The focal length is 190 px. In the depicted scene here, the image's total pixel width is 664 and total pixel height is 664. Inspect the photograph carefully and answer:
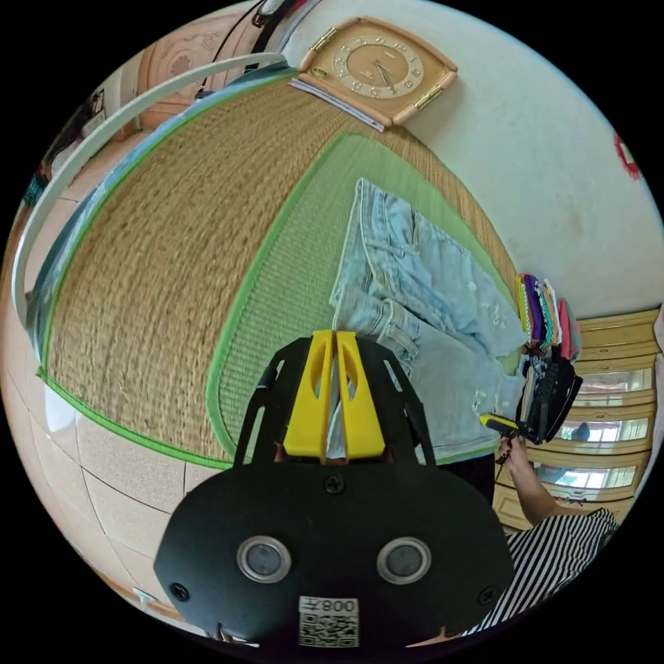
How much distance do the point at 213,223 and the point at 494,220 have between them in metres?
1.332

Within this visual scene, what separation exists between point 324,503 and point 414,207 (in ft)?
1.934

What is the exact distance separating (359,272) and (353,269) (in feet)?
0.033

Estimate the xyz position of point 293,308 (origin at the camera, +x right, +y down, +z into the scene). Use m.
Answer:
(-0.060, -0.042, 0.268)

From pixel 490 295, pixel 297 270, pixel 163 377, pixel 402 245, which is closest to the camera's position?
pixel 163 377

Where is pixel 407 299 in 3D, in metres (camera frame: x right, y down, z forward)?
(0.131, -0.071, 0.340)

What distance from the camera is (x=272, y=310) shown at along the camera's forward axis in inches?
10.08

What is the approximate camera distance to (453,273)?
455 millimetres

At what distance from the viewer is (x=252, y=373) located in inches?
9.39

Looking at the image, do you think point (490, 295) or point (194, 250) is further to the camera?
point (490, 295)

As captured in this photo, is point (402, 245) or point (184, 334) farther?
point (402, 245)

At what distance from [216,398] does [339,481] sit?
22.8 cm

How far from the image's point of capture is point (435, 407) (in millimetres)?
390

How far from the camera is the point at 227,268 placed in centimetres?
23.2

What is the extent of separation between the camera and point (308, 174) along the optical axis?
0.963 feet

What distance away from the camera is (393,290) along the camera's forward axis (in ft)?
1.058

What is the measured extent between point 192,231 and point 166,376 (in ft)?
0.658

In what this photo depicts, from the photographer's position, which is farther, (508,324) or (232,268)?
(508,324)

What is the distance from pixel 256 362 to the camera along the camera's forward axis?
24.1 cm

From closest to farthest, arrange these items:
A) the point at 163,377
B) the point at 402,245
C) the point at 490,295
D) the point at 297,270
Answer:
1. the point at 163,377
2. the point at 297,270
3. the point at 402,245
4. the point at 490,295

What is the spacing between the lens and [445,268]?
1.436ft

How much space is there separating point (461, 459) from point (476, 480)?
0.170 metres

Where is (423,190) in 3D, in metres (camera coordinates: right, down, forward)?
(0.273, -0.463, 0.470)
